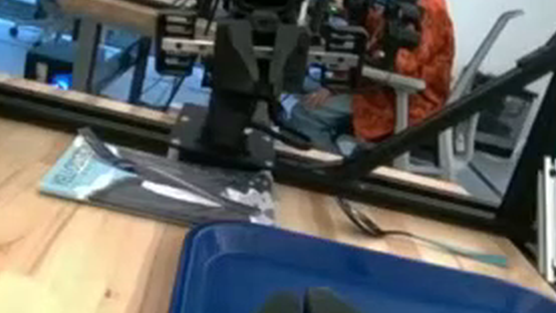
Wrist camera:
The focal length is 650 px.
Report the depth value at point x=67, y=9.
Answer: ~201.8 centimeters
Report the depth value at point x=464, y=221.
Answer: ~80.6 centimeters
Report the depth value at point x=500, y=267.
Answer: ~70.3 centimeters
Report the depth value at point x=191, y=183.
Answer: ~67.9 centimeters
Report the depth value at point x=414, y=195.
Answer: ~81.7 centimeters
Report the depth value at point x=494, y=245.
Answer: ~77.1 centimeters
